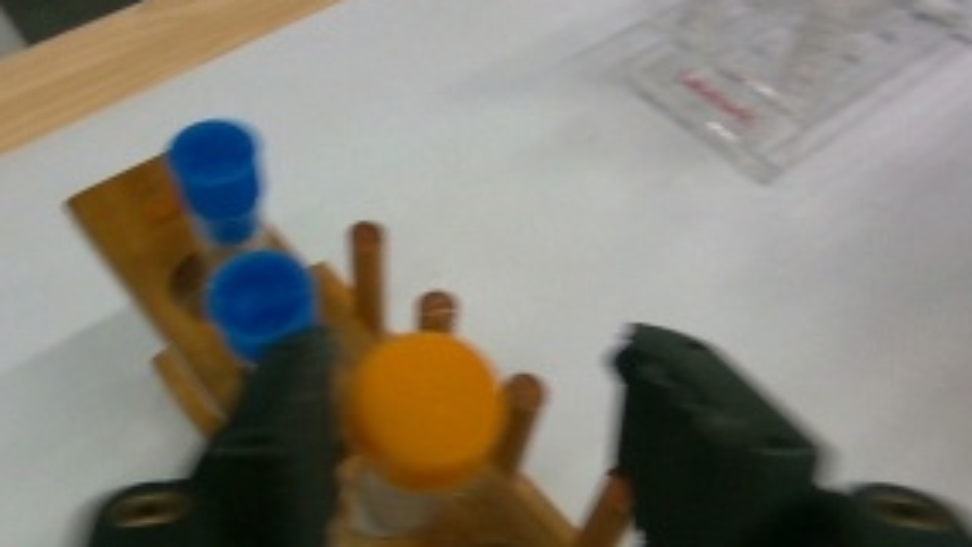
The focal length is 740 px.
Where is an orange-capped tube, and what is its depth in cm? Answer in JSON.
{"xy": [423, 409], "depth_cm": 9.9}
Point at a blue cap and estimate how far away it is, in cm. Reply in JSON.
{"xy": [259, 290], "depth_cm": 11.4}
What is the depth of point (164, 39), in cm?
38.4
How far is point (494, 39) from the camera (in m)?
0.350
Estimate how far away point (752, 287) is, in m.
0.268
